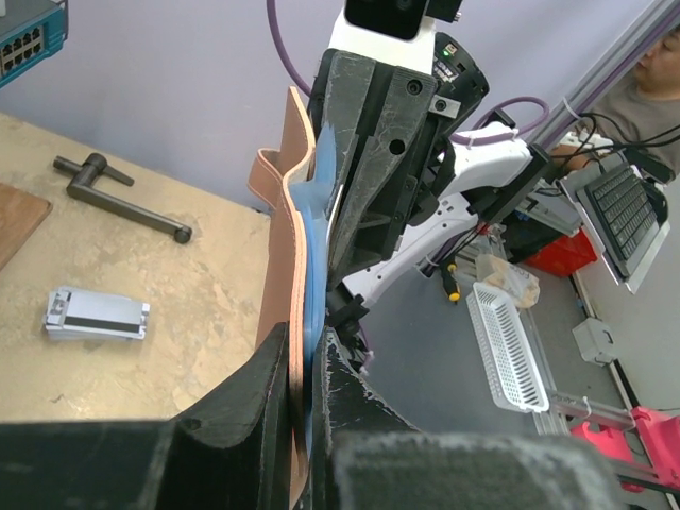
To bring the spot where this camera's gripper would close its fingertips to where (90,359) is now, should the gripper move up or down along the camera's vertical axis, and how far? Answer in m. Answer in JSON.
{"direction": "down", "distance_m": 0.105}

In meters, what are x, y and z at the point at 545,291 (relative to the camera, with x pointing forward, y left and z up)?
(2.804, -1.256, -0.225)

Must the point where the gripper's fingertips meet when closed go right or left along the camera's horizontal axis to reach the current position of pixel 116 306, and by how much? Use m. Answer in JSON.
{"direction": "left", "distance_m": 0.277}

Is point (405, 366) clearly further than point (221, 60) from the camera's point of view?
Yes

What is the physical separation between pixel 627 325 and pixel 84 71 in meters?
2.847

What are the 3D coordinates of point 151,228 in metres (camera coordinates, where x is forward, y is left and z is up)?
(0.726, 0.303, 0.042)

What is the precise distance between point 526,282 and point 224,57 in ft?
2.533

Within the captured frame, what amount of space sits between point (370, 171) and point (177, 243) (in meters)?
0.590

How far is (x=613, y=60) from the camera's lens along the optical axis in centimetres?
67.4

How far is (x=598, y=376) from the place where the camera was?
8.150ft

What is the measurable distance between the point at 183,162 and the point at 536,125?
1.982 ft

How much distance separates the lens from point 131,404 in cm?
54.6

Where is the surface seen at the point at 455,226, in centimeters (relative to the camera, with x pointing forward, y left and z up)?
(58.7, -14.7, 3.6)

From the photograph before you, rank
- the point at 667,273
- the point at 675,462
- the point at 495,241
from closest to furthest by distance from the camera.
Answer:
the point at 675,462 < the point at 495,241 < the point at 667,273

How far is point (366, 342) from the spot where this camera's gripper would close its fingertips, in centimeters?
62.4

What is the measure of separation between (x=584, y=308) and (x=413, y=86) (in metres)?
3.038

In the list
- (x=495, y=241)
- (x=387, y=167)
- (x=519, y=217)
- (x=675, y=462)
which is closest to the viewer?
(x=387, y=167)

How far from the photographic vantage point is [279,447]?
0.085m

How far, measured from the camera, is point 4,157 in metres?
0.678

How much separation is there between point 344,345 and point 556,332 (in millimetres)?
2233

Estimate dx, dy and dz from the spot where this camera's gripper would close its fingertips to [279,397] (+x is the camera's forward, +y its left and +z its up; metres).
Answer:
(-0.058, 0.001, -0.003)

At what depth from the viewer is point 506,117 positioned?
548 millimetres

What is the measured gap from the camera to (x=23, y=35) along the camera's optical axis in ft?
1.324

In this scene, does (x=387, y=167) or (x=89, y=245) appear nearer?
(x=387, y=167)

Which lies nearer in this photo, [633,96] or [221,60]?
[221,60]

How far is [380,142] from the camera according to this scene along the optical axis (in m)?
0.218

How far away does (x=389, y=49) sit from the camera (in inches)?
9.44
